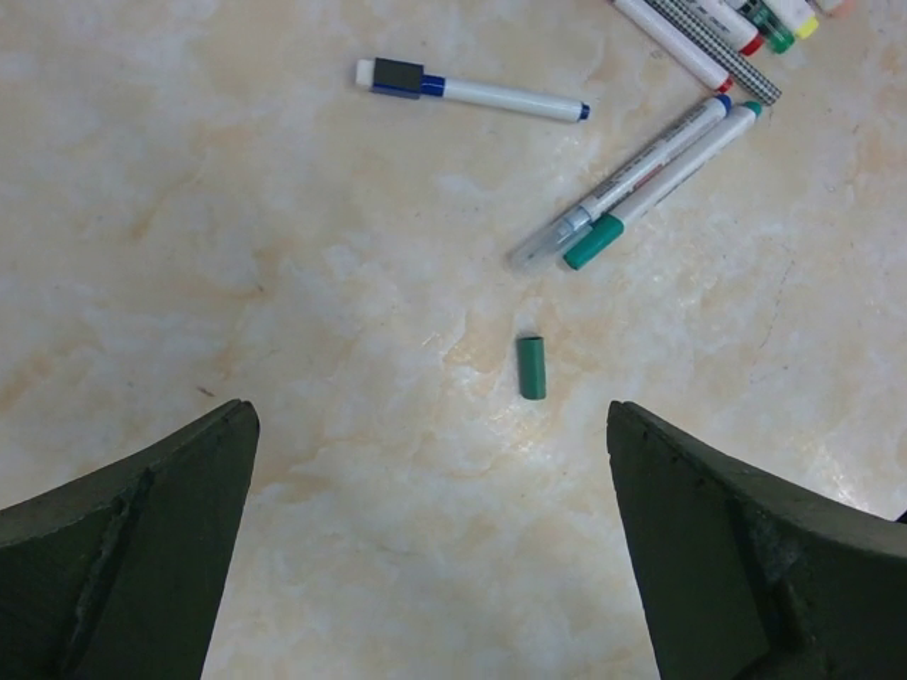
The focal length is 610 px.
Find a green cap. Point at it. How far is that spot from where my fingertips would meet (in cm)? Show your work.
Where the fingertips would meet: at (429, 419), depth ≈ 14.9 cm
Green cap: at (608, 227), depth ≈ 29.6 cm
Forward = object depth − fingertip depth = 29.6 − 14.9 = 14.7 cm
Right of the fingertips ≈ 8.7 cm
Down from the fingertips ≈ -7.4 cm
Total distance = √(forward² + right² + down²) = √(14.7² + 8.7² + (-7.4)²) = 18.6 cm
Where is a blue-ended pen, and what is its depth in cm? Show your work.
Position in the image: (387, 77)
Edge pixels: (355, 72), (590, 109)
Size in pixels = √((590 − 355)² + (109 − 72)²) = 238 px
True size ≈ 11.2 cm
Distance = focal length × true size ÷ size in pixels = 610 × 11.2 ÷ 238 = 28.7 cm
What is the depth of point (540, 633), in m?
0.33
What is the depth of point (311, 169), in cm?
28.5
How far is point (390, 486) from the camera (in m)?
0.31
